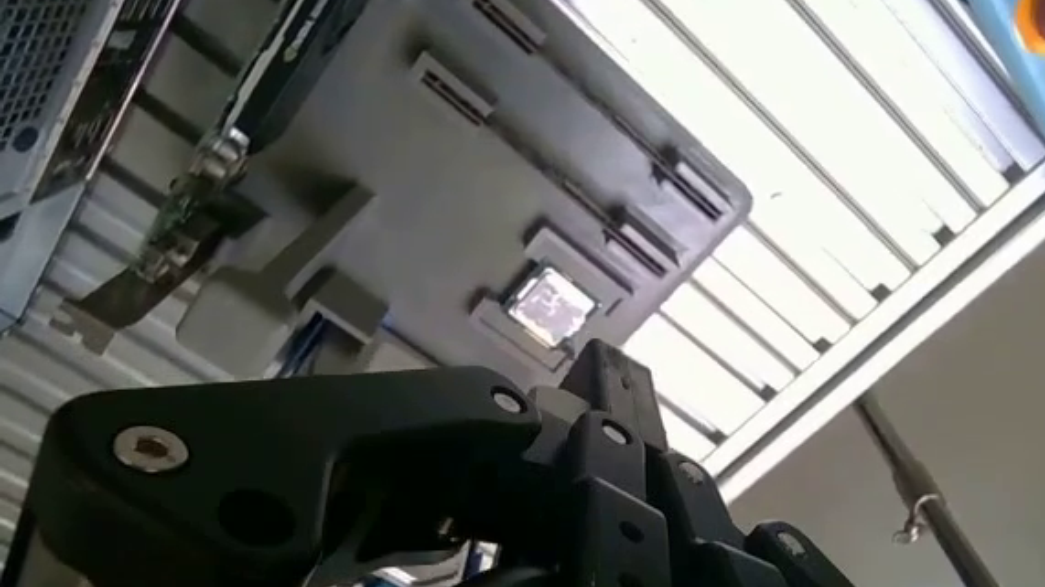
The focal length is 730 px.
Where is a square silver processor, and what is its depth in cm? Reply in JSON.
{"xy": [551, 308], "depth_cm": 36.1}
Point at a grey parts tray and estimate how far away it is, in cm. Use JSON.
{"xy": [515, 158], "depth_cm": 33.2}
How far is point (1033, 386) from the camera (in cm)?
129.5
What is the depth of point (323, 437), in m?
0.084
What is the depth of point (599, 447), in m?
0.112
